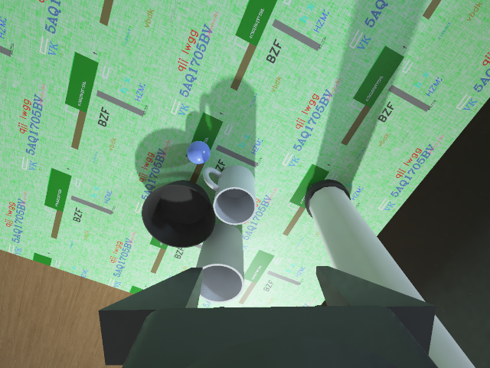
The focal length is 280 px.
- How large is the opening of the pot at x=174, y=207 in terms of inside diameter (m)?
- Roughly 0.136 m
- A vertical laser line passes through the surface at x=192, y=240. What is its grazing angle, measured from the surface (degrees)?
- Roughly 16°
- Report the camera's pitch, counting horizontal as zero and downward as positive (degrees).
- Roughly 65°
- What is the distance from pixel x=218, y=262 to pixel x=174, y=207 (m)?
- Roughly 0.170 m
